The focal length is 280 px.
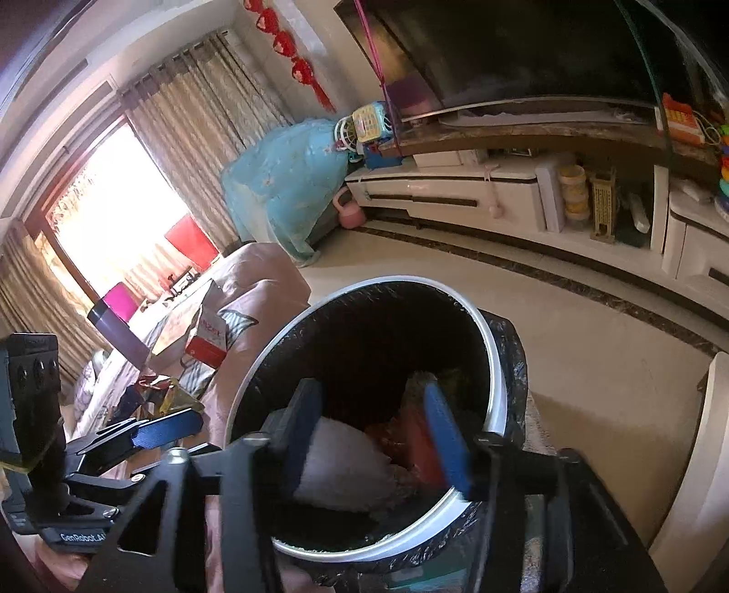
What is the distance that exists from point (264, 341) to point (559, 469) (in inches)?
12.01

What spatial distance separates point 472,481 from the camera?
0.217 feet

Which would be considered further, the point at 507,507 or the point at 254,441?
the point at 254,441

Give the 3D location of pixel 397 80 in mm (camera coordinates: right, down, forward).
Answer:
(119, -1021, 921)

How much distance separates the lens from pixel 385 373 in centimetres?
26.5

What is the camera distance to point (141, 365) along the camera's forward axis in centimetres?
49.0

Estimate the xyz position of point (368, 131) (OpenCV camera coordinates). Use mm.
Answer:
(-8, -899, 1188)

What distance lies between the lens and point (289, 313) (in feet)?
1.241

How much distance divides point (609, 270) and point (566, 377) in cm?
38.8

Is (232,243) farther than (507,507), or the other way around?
(232,243)

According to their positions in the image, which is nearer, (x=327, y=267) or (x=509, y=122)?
(x=509, y=122)

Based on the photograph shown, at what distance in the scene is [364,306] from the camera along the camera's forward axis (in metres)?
0.238

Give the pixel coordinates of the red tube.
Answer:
(422, 445)

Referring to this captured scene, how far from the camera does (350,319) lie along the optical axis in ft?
0.805

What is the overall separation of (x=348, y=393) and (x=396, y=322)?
8.8 centimetres

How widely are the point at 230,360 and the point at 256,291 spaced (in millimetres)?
151

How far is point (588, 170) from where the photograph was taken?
56.1 cm

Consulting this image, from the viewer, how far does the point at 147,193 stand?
7.261 feet
